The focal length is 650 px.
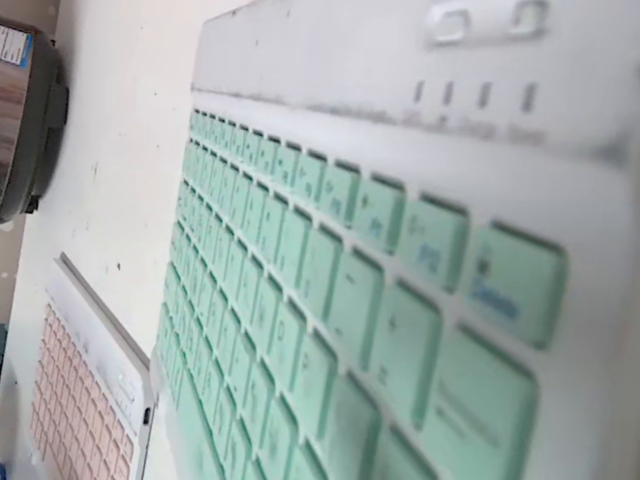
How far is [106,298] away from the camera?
1.418 ft

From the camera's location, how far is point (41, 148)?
1.825 ft

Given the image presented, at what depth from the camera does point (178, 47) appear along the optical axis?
14.44 inches

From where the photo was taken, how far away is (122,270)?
41.5 cm

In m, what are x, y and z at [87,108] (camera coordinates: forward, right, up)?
(0.513, -0.192, 0.102)

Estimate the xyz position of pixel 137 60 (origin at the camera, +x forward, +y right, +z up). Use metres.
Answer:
(0.424, -0.124, 0.115)

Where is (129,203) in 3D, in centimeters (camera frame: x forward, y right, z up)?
(41.3, -12.4, 2.4)

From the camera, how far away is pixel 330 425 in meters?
0.11

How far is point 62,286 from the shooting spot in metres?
0.50

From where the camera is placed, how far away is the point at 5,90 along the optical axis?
0.53 meters

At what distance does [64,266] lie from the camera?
514 mm

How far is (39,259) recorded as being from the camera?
60.1 centimetres
